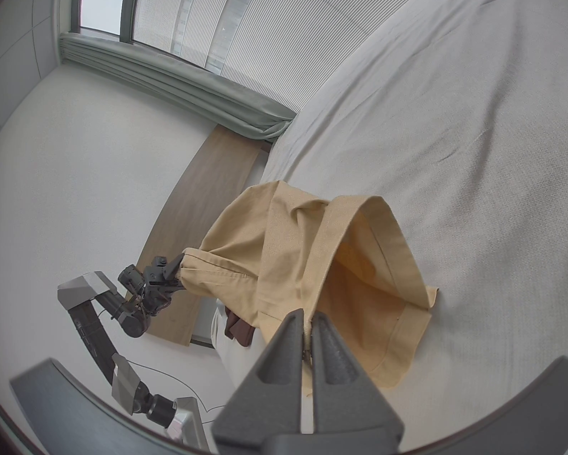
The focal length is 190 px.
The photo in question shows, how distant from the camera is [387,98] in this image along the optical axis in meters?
0.29

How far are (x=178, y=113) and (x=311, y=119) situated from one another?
1140mm

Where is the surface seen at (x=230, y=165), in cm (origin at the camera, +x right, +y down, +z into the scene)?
(-38.1, -42.1, 123.5)

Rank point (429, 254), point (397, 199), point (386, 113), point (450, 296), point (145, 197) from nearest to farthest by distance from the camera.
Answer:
1. point (450, 296)
2. point (429, 254)
3. point (397, 199)
4. point (386, 113)
5. point (145, 197)

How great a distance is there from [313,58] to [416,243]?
1.27 m

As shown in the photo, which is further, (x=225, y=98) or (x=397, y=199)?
(x=225, y=98)

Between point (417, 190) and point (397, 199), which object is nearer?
point (417, 190)

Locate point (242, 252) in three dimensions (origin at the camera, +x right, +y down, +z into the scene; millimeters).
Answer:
(-65, 39, 286)

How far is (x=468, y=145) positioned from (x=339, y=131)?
0.35 meters

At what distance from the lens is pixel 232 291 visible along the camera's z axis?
0.28 m

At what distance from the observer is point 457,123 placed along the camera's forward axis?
0.461 ft

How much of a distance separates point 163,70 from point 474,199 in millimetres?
1680

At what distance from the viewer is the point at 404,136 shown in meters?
0.22

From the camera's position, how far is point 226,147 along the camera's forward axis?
1.26 metres

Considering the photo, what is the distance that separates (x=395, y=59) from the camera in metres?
0.30

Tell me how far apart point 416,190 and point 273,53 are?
4.256ft

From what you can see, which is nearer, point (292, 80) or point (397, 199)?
point (397, 199)

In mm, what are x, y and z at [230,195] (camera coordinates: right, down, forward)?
(-349, -204, 1178)

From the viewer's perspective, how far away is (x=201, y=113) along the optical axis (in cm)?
118.4

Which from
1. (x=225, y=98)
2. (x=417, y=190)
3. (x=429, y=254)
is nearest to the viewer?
(x=429, y=254)

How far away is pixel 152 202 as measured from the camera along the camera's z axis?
3.268 feet

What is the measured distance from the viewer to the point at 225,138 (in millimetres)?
1265

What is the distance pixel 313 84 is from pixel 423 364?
1.41 meters
